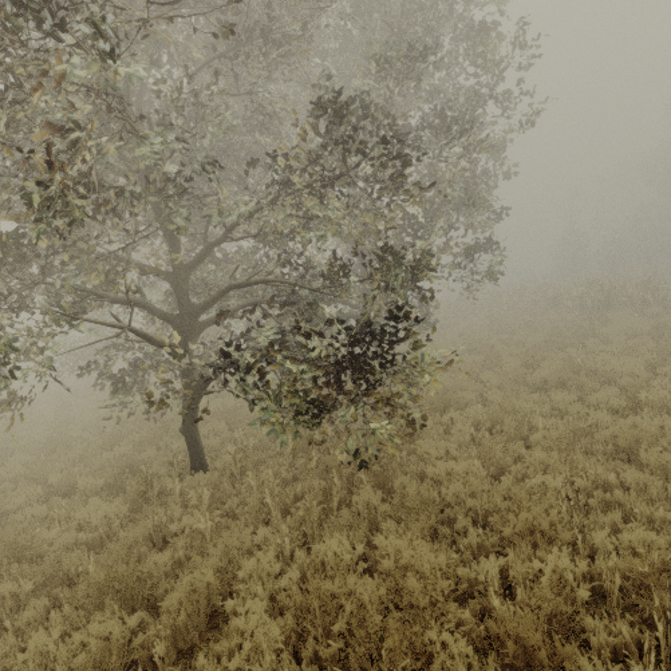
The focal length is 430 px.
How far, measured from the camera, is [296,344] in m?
9.29

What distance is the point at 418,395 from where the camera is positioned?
680 centimetres

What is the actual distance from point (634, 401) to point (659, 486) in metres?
3.68

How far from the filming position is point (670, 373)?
33.4 feet

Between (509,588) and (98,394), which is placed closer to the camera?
(509,588)

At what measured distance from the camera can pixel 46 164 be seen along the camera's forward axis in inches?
135

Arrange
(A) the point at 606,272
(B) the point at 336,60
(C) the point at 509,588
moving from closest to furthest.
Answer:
(C) the point at 509,588 < (B) the point at 336,60 < (A) the point at 606,272

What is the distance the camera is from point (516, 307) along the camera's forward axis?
27985 millimetres

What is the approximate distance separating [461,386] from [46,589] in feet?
32.9

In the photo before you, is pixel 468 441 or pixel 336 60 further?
pixel 336 60

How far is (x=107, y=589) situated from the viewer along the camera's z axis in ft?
16.2

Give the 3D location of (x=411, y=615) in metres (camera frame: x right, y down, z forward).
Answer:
(0.69, 2.56, 4.11)

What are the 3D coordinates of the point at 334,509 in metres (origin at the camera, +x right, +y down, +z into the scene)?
(-0.04, 2.43, 6.13)

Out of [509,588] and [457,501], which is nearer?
[509,588]

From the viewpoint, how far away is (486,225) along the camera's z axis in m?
14.4

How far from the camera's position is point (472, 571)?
4807mm

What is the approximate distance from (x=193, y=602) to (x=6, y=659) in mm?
1891

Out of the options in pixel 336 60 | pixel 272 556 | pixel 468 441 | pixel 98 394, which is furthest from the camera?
pixel 98 394

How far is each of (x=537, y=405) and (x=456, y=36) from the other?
10.00 metres

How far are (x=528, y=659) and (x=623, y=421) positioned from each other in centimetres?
537

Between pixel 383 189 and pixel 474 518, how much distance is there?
15.8ft
